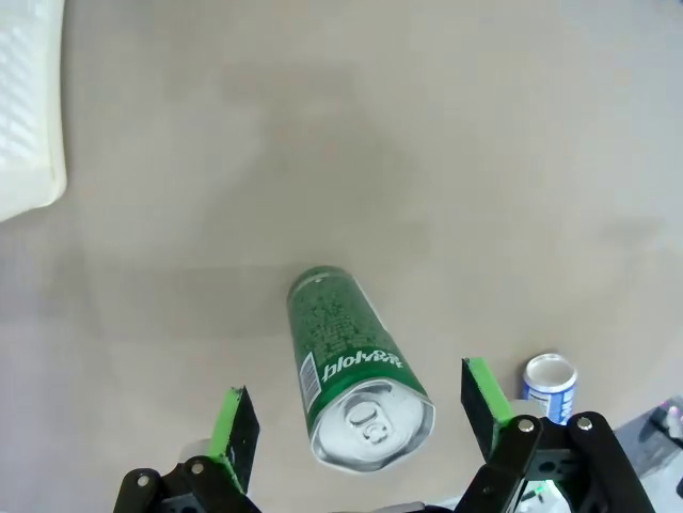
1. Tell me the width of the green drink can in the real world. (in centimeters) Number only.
4.8
